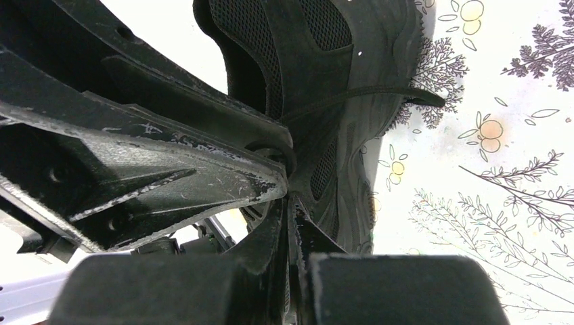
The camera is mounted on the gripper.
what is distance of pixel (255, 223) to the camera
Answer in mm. 193 millimetres
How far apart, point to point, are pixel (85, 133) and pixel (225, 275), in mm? 78 millimetres
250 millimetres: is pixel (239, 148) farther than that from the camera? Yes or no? no
